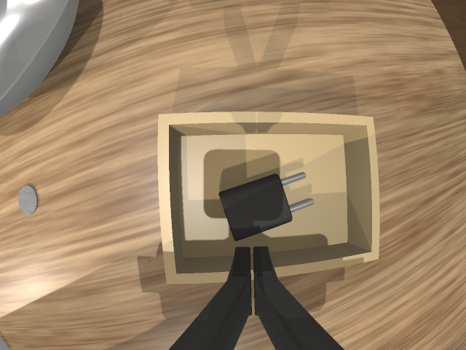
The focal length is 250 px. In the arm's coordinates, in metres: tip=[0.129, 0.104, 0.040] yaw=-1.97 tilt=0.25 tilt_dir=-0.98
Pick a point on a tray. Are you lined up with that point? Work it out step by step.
Tray: at (255, 153)
Going straight down, the gripper lands at: (239, 239)
Offset right in the picture ≈ 0.014 m
Offset up in the picture ≈ 0.056 m
Picture right, in the arm's axes = (cos(yaw), sin(yaw)) = (cos(-1.97), sin(-1.97)) = (-0.389, -0.921)
Picture up, in the arm's axes = (-sin(yaw), cos(yaw)) = (0.921, -0.389)
Move = offset right × picture right + offset up × picture up = 0.014 × (-0.389, -0.921) + 0.056 × (0.921, -0.389) = (0.046, -0.035) m
Goal = tip + move = (0.129, 0.104) + (0.046, -0.035) = (0.175, 0.069) m
Distance to move = √(0.046² + (-0.035)²) = 0.058 m
Lined up (within 0.02 m)? 0.058 ≥ 0.02, so no
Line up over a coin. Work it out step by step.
Coin: at (28, 200)
Going straight down, the gripper lands at: (239, 239)
Offset right in the picture ≈ -0.169 m
Offset up in the picture ≈ 0.023 m
Picture right, in the arm's axes = (cos(yaw), sin(yaw)) = (cos(-1.97), sin(-1.97)) = (-0.389, -0.921)
Picture up, in the arm's axes = (-sin(yaw), cos(yaw)) = (0.921, -0.389)
Move = offset right × picture right + offset up × picture up = -0.169 × (-0.389, -0.921) + 0.023 × (0.921, -0.389) = (0.087, 0.147) m
Goal = tip + move = (0.129, 0.104) + (0.087, 0.147) = (0.216, 0.251) m
Distance to move = √(0.087² + 0.147²) = 0.171 m
Lined up already (within 0.02 m)? 0.171 ≥ 0.02, so no
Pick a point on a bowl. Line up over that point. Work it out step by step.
Bowl: at (6, 57)
Going straight down, the gripper lands at: (239, 239)
Offset right in the picture ≈ -0.227 m
Offset up in the picture ≈ 0.156 m
Picture right, in the arm's axes = (cos(yaw), sin(yaw)) = (cos(-1.97), sin(-1.97)) = (-0.389, -0.921)
Picture up, in the arm's axes = (-sin(yaw), cos(yaw)) = (0.921, -0.389)
Move = offset right × picture right + offset up × picture up = -0.227 × (-0.389, -0.921) + 0.156 × (0.921, -0.389) = (0.232, 0.148) m
Goal = tip + move = (0.129, 0.104) + (0.232, 0.148) = (0.361, 0.252) m
Distance to move = √(0.232² + 0.148²) = 0.275 m
Lined up already (within 0.02 m)? 0.275 ≥ 0.02, so no
